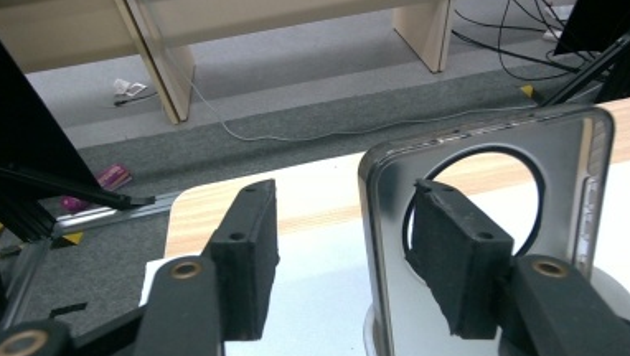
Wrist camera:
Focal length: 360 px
Not the pixel distance, the real one: how far is pixel (104, 312) from pixel (337, 109)? (in m) Approx. 1.1 m.
Tell me how far into the scene pixel (104, 312) sits, measured from the camera. (in m) Approx. 1.0 m.
What depth does the camera see pixel (37, 104) at? (in m) Approx. 0.9 m.
Is pixel (342, 112) farther from the camera than pixel (48, 99), or is it the other way around? Pixel (48, 99).
Give me the depth of pixel (373, 7). (in m) Approx. 1.4 m.
Find the distance between pixel (373, 7) and pixel (48, 99). (in m) Approx. 1.8 m.
